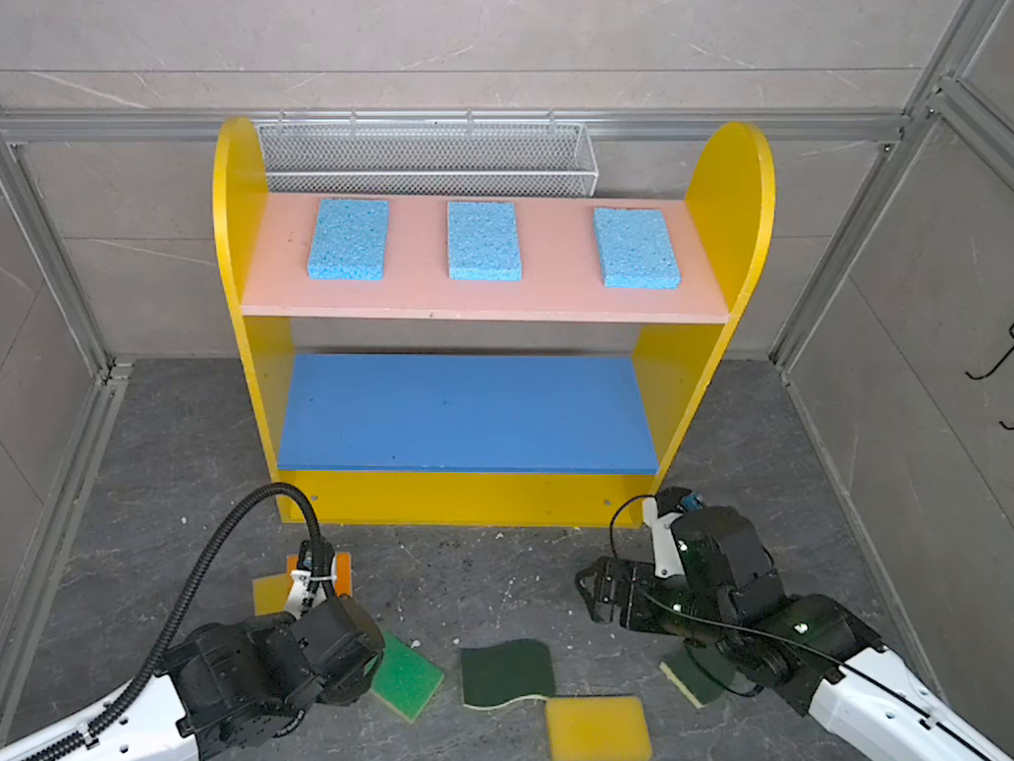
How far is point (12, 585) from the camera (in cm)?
101.9
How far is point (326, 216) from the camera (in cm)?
78.3
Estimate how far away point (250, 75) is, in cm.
88.9
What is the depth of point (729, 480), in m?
1.079
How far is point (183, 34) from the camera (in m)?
0.857
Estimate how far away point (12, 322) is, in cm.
103.7
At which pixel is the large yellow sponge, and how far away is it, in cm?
(581, 731), 82.8 cm
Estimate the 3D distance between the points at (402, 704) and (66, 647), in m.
0.441
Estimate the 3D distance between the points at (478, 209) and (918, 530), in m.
0.744
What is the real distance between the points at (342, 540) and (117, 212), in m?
0.580
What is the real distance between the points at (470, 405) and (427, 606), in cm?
27.5
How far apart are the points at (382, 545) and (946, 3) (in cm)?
95.1
